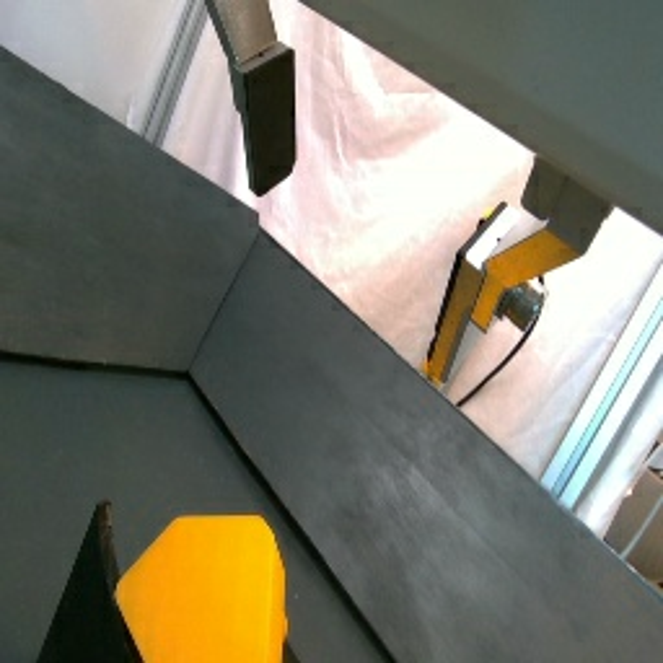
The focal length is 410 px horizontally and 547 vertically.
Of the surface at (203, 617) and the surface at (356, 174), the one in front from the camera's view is the surface at (203, 617).
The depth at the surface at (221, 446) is 43.2 centimeters.
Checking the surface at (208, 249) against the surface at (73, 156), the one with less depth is the surface at (73, 156).
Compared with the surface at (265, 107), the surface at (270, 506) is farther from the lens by 26.3 centimeters.
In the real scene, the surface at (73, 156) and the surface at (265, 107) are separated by 34.8 centimeters, point to point.
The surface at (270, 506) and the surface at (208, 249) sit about 26.9 centimeters from each other.
